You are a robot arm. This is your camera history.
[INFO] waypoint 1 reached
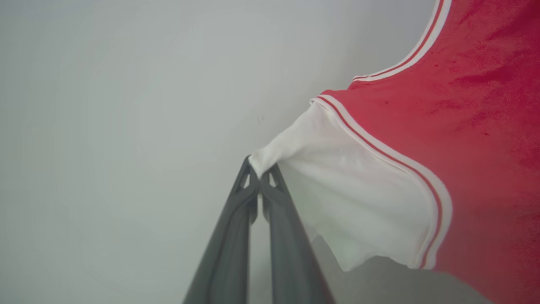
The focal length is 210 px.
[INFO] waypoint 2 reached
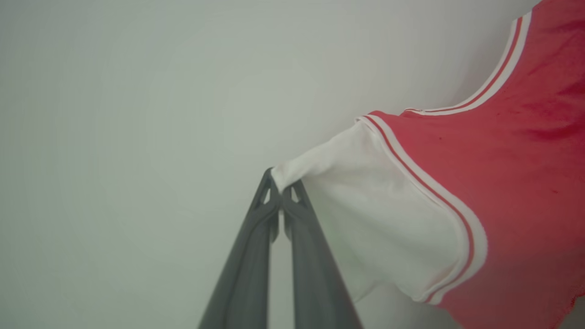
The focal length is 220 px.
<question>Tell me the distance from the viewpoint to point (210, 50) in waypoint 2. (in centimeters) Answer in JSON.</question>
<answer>{"result_cm": 22.9}</answer>
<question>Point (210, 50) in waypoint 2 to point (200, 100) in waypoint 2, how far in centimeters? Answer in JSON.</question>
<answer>{"result_cm": 5.4}</answer>
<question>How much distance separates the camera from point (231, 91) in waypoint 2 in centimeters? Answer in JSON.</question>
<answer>{"result_cm": 24.3}</answer>
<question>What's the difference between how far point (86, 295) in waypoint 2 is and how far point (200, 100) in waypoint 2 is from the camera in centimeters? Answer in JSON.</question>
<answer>{"result_cm": 5.1}</answer>
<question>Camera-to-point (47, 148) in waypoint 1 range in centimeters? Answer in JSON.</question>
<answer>{"result_cm": 30.9}</answer>
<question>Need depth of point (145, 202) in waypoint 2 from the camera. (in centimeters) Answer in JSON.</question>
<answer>{"result_cm": 26.8}</answer>
